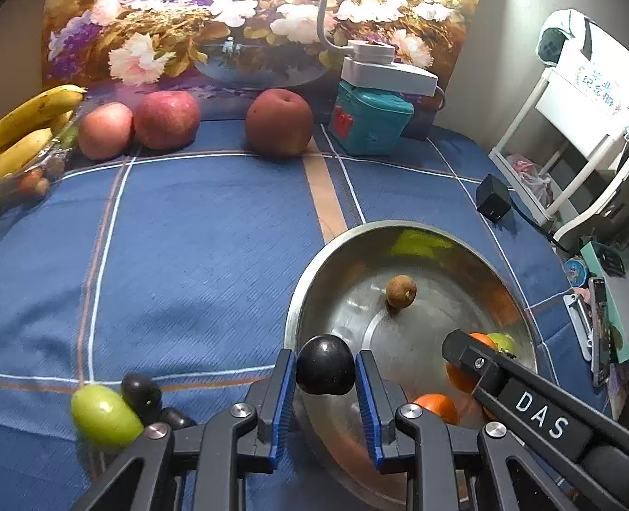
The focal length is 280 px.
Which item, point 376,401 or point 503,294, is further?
point 503,294

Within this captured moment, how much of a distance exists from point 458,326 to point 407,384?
0.268 feet

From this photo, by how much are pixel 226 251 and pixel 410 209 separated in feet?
0.670

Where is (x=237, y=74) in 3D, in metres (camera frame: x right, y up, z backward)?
(-0.096, 0.229, -0.292)

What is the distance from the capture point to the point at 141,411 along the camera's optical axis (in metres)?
0.124

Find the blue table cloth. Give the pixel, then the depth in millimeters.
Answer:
(189,253), 207 millimeters

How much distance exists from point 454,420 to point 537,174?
1.981 feet

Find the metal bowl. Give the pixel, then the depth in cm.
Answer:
(409, 240), 24.1 cm

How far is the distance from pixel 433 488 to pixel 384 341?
165mm

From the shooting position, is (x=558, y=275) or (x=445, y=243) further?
(x=558, y=275)

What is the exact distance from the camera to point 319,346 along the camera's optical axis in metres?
0.119

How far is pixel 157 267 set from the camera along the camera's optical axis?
0.638 feet

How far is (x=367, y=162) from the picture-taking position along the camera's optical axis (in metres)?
0.335

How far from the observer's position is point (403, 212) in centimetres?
29.8

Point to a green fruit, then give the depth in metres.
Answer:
[104, 415], 0.103 metres

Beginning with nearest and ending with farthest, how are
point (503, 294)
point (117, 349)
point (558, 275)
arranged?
point (117, 349)
point (503, 294)
point (558, 275)

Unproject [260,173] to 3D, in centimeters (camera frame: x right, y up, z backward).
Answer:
(-5.6, 8.4, -27.7)

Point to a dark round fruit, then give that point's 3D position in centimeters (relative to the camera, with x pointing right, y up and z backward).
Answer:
(325, 366), at (0.5, -4.7, -11.4)

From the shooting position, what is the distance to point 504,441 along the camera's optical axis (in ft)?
0.173

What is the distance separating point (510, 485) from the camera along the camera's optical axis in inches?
1.50

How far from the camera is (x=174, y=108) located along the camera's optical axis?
24.2cm
